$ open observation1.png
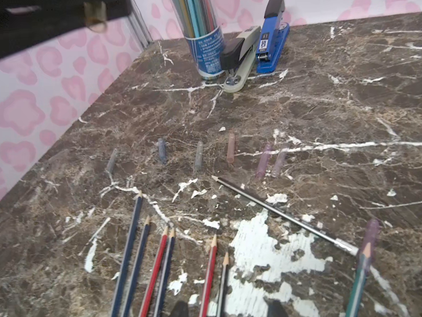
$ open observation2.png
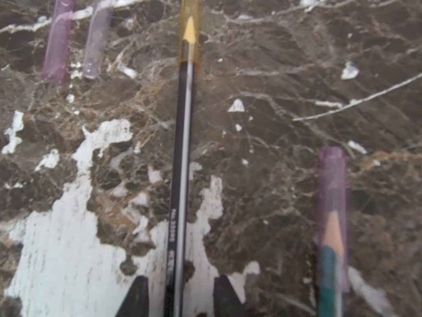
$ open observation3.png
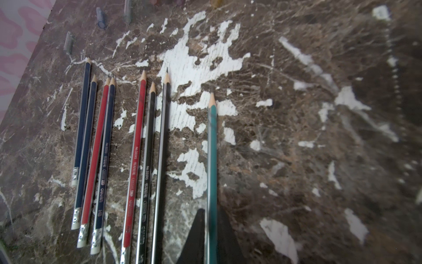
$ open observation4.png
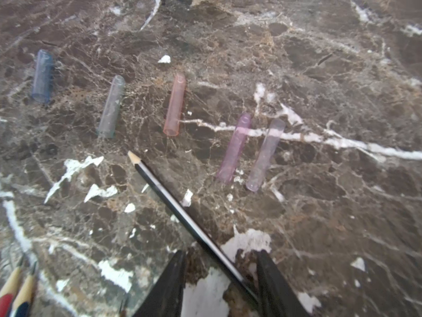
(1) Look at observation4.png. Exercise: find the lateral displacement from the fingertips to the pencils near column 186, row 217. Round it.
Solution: left by 2 centimeters
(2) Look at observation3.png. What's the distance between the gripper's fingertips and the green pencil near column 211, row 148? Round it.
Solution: 4 centimeters
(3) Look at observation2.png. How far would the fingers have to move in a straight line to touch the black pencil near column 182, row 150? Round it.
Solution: 5 centimeters
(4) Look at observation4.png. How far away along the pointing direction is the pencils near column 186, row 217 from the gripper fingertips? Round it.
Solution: 2 centimeters
